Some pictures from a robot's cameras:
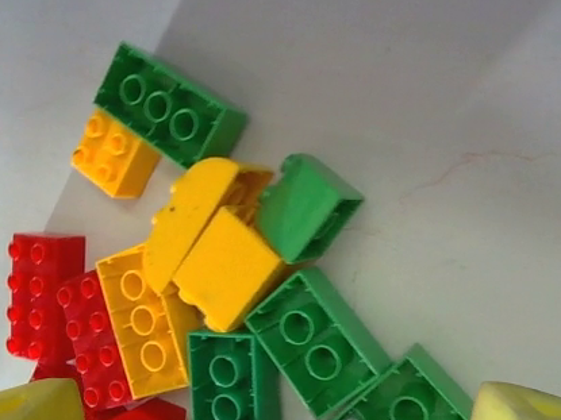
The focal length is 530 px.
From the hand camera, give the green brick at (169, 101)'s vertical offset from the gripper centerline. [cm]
1.5 centimeters up.

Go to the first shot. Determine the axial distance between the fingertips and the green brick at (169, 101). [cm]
Looks like 15.2 centimeters.

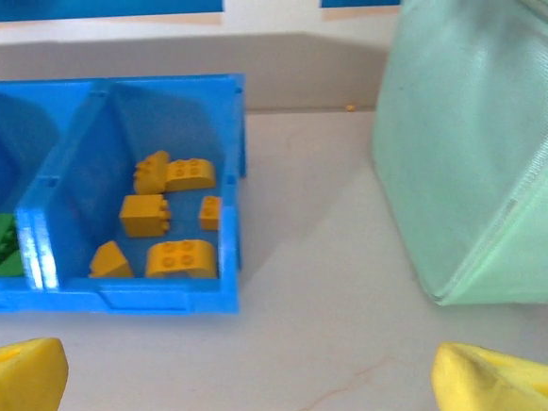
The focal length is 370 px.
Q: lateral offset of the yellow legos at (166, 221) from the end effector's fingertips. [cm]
8.6 centimeters to the left, roughly.

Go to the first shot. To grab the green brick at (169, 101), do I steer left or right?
Left, I think.

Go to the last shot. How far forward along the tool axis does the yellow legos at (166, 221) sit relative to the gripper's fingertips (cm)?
About 27.9 centimeters along the axis.

